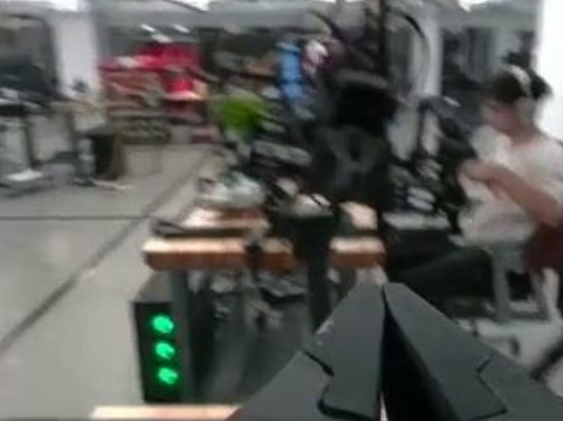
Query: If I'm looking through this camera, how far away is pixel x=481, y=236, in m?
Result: 1.990 m
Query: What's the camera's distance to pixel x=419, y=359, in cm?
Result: 7.4 cm
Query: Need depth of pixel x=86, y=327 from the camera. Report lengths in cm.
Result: 327.0 cm
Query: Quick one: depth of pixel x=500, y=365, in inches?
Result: 2.7 in
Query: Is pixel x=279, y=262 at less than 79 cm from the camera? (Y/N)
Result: N
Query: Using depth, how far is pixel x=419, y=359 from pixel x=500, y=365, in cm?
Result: 1.1 cm
